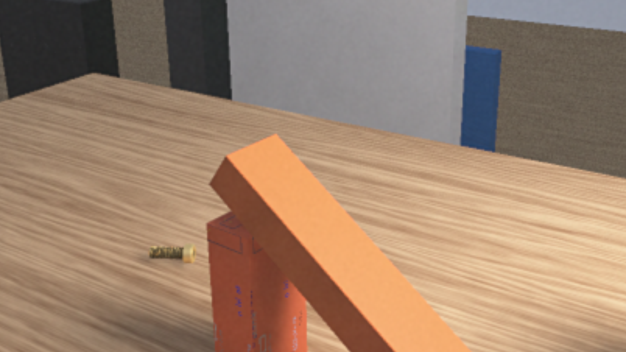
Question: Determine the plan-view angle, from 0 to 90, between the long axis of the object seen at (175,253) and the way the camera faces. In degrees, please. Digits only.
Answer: 84

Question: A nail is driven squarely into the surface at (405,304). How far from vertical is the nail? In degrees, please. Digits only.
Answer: 35

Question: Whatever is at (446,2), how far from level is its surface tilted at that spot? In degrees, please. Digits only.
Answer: 90

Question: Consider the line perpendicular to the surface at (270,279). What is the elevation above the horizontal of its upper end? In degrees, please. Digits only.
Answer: 0

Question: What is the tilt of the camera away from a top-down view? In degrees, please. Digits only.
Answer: 66

